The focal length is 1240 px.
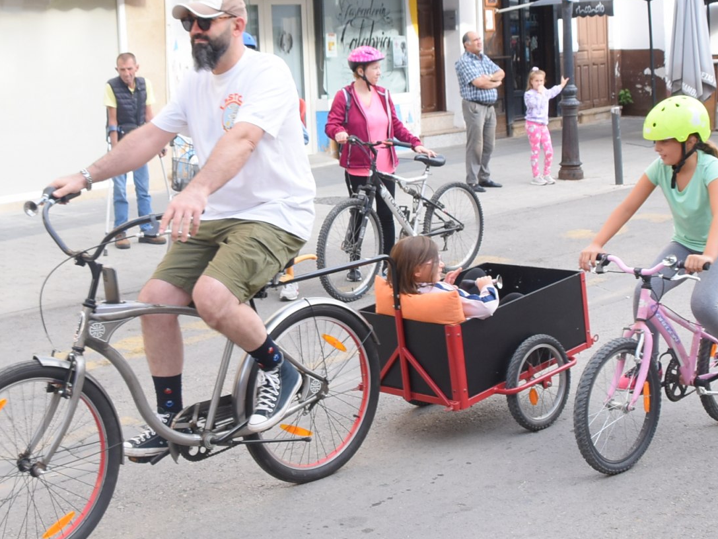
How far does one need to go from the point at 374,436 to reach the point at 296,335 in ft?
3.46

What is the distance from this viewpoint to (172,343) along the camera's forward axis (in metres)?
4.76

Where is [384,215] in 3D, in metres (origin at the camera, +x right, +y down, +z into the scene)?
(0.18, -0.40, 9.07)

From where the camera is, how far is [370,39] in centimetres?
1904

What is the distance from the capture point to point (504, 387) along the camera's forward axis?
5531mm

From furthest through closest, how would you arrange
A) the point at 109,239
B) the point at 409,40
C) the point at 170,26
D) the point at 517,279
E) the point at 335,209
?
the point at 409,40 > the point at 170,26 > the point at 335,209 > the point at 517,279 > the point at 109,239

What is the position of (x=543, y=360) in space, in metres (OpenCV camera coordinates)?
(0.85, 0.41, 5.75)

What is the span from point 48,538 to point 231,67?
1.85 m

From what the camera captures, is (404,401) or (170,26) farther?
(170,26)

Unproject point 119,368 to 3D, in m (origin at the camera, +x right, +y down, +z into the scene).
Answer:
(-0.86, 0.35, 4.48)

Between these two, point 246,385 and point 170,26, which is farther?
point 170,26

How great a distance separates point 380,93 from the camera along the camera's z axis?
9.14m

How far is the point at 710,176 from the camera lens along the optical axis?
525cm

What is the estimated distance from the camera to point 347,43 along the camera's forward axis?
18.7 m

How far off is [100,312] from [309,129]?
43.9 feet

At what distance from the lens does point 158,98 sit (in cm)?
1579

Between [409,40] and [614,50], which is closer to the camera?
[409,40]

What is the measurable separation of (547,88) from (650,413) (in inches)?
699

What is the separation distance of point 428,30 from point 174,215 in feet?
57.1

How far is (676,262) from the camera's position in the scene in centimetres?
534

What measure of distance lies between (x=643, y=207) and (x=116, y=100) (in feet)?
18.6

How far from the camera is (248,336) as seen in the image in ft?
15.3

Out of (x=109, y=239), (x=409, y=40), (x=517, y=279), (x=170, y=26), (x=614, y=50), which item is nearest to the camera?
(x=109, y=239)
